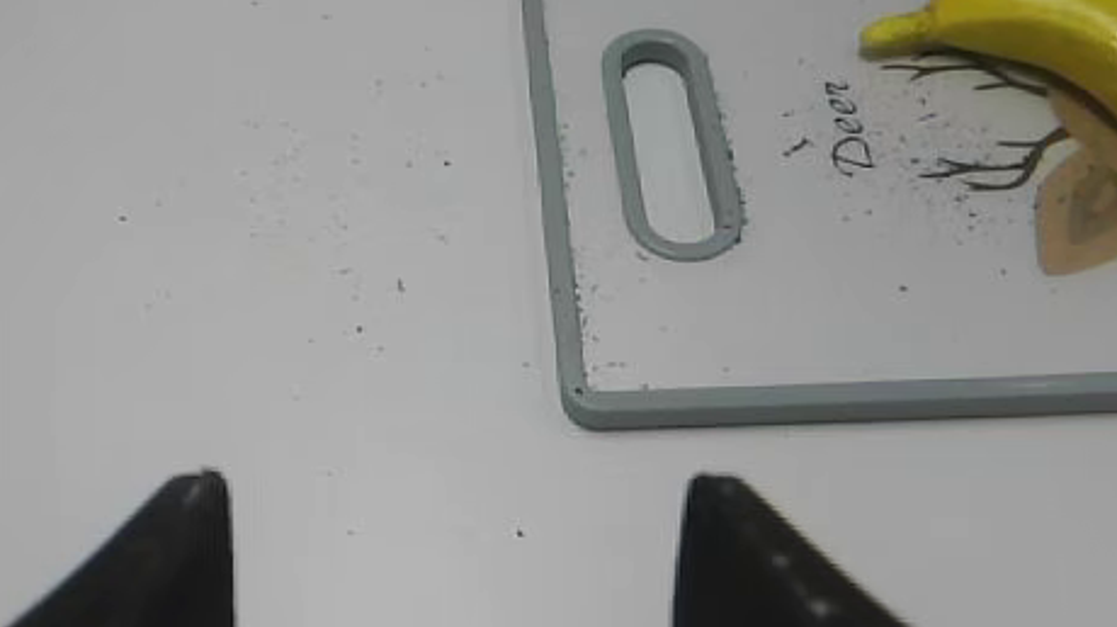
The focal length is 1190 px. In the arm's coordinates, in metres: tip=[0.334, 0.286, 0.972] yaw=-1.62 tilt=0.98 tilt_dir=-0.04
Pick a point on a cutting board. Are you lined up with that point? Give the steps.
Cutting board: at (795, 234)
Going straight down, the gripper lands: below the image
Error right in the image ≈ 0.117 m
Error up in the image ≈ 0.197 m
Image right, in the arm's axes = (cos(yaw), sin(yaw)) = (cos(-1.62), sin(-1.62)) = (-0.049, -0.999)
Image up, in the arm's axes = (-sin(yaw), cos(yaw)) = (0.999, -0.049)
Move = error right × image right + error up × image up = 0.117 × (-0.049, -0.999) + 0.197 × (0.999, -0.049) = (0.191, -0.127) m
New position = tip + move = (0.334, 0.286) + (0.191, -0.127) = (0.525, 0.159) m
Distance to move = √(0.191² + (-0.127)²) = 0.229 m
Lined up (within 0.02 m)? 0.229 ≥ 0.02, so no
